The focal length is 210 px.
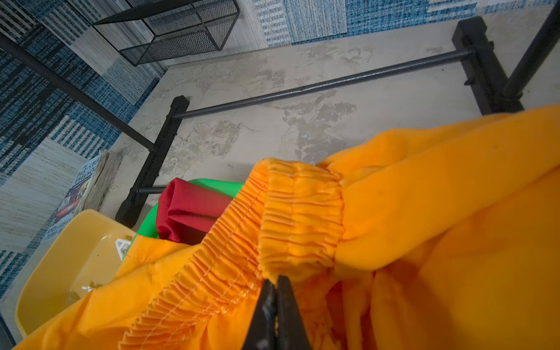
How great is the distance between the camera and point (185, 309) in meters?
0.12

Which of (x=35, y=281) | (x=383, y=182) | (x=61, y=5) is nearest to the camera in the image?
(x=383, y=182)

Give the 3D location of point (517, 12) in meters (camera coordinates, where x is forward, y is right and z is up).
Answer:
(0.316, 0.354, 0.226)

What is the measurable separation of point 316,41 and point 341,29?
5.9cm

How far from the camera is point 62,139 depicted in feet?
1.77

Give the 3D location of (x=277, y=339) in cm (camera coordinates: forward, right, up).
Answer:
(6.9, -0.1, -5.1)

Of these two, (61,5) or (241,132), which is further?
(61,5)

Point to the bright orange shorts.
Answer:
(430, 215)

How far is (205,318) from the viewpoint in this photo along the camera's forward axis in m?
0.13

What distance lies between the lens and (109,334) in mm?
163

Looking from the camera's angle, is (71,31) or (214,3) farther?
(71,31)

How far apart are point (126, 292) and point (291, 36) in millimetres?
543

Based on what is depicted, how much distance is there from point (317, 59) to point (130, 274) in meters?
0.45

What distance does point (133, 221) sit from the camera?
1.281ft

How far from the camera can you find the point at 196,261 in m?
0.12

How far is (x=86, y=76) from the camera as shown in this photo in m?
0.57

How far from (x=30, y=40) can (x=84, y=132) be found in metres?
0.21

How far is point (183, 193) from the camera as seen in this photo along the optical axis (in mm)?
218
